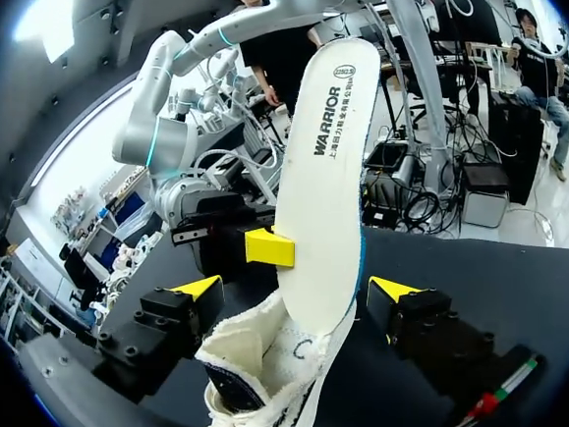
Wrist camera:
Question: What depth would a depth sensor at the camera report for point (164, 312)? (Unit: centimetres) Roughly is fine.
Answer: 6 cm

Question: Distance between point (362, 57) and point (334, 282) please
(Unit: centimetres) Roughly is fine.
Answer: 15 cm

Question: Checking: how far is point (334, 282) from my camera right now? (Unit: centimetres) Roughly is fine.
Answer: 13 cm

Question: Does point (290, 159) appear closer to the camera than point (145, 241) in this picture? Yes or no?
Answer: yes

